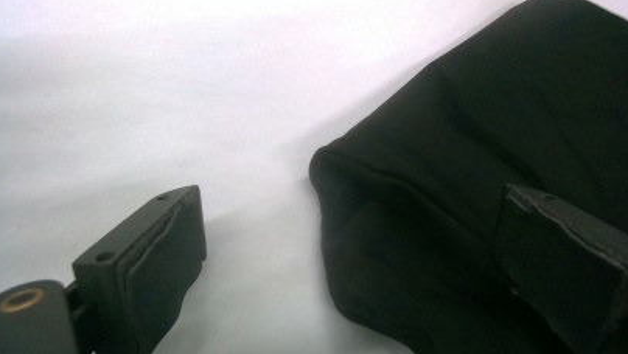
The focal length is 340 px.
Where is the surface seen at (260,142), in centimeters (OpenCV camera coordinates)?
(-2.0, -1.3, 12.7)

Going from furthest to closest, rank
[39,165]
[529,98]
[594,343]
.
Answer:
[529,98] → [39,165] → [594,343]

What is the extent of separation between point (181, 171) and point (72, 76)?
53 millimetres

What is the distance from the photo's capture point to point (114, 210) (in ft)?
0.344

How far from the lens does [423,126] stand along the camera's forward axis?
0.142 m

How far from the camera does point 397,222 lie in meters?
0.110

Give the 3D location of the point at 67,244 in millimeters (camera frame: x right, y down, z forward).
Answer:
(-72, 20, 98)

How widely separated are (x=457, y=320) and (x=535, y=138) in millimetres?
109

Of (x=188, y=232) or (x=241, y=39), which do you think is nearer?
(x=188, y=232)

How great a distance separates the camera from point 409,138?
13.4 centimetres

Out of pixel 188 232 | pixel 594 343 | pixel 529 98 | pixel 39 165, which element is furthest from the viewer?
pixel 529 98

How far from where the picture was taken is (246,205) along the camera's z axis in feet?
0.379

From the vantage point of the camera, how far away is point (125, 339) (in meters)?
0.060

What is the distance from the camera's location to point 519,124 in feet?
0.535

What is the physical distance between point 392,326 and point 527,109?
13.9 cm

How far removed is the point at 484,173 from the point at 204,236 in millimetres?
111

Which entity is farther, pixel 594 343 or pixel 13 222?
pixel 13 222

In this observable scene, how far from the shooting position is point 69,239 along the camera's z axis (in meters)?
0.098

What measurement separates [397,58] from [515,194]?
0.329 ft

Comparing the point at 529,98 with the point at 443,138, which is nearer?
the point at 443,138

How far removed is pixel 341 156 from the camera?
113mm

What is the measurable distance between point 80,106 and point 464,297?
14.2 centimetres

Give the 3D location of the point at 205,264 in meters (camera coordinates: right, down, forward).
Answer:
(-0.034, 0.027, 0.105)
